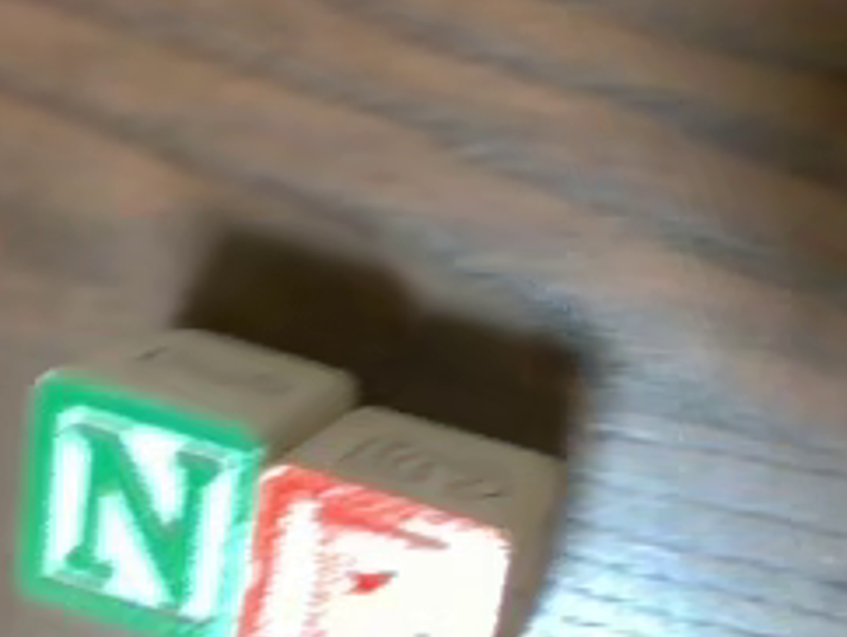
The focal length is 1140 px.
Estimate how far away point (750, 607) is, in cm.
15.4
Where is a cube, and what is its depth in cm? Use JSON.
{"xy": [166, 418], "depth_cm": 13.2}
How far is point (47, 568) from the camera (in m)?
0.140
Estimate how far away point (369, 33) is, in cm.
14.8
